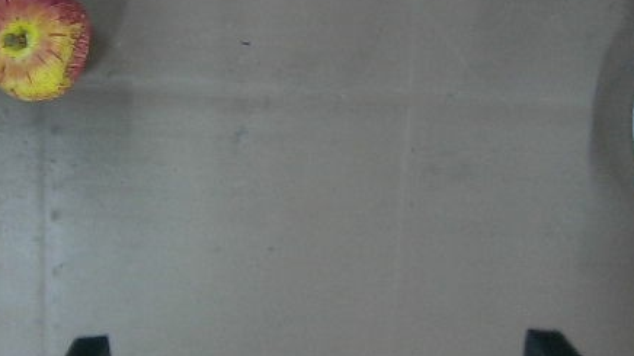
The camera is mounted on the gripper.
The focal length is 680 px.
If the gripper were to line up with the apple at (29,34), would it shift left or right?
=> left
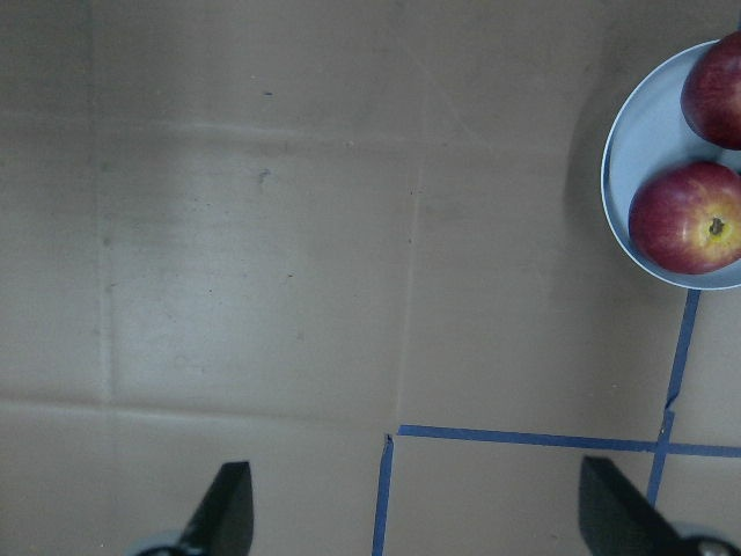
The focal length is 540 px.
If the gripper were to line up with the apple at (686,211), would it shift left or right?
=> right
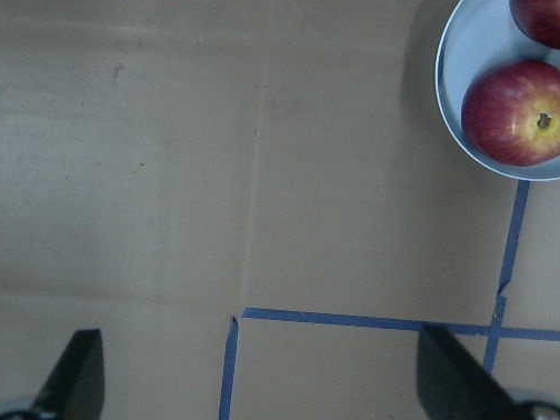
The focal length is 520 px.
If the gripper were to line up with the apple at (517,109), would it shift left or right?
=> right
